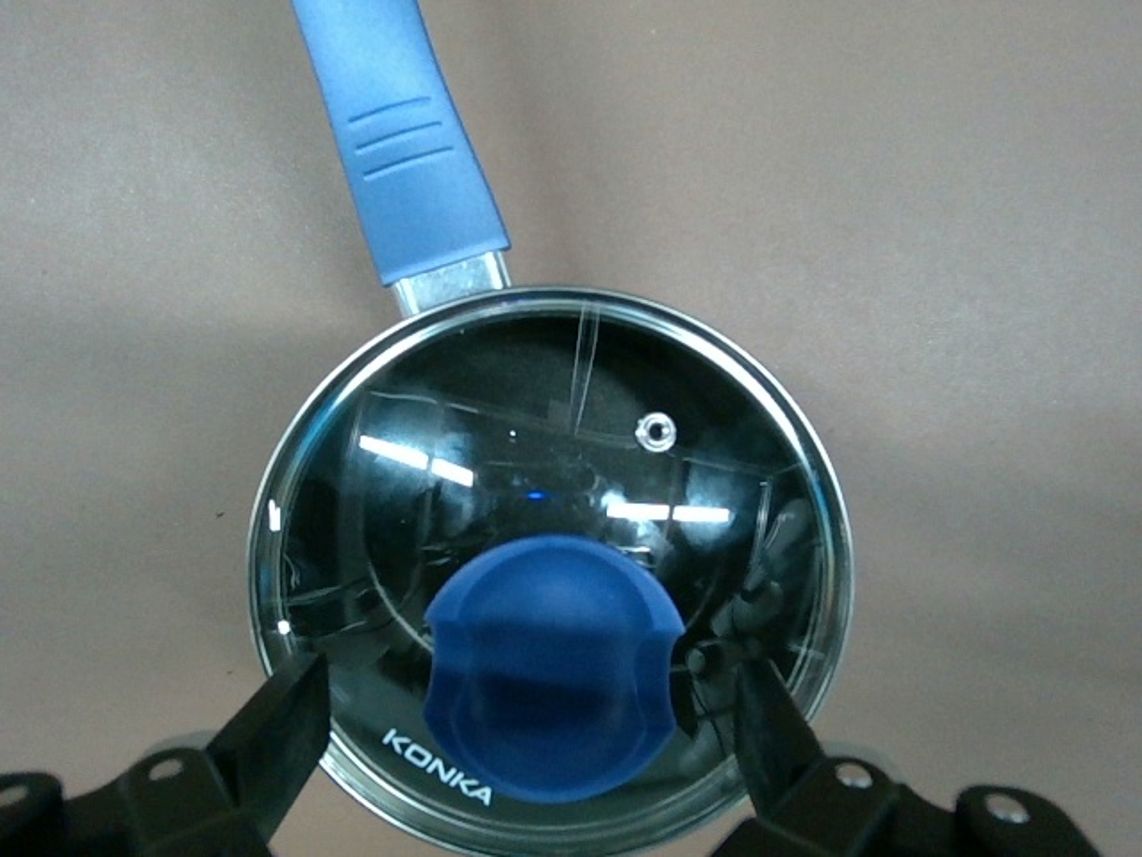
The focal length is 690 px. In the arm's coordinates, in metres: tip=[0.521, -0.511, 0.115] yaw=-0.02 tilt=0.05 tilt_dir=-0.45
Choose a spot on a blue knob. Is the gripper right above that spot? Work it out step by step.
Blue knob: at (557, 632)
Spot straight below the gripper: (533, 697)
Gap right in the image: about 0.006 m
Gap up in the image: about 0.019 m
Image right, in the arm's axes = (cos(yaw), sin(yaw)) = (cos(-0.02), sin(-0.02)) = (1.000, -0.020)
Image up, in the arm's axes = (-sin(yaw), cos(yaw)) = (0.020, 1.000)
Move = gap right * image right + gap up * image up = 0.006 * (1.000, -0.020) + 0.019 * (0.020, 1.000) = (0.006, 0.019) m
Goal = tip + move = (0.521, -0.511) + (0.006, 0.019) = (0.527, -0.492) m
Distance to move = sqrt(0.006^2 + 0.019^2) = 0.01992 m
Lined up (within 0.02 m)? 0.01992 < 0.02, so yes
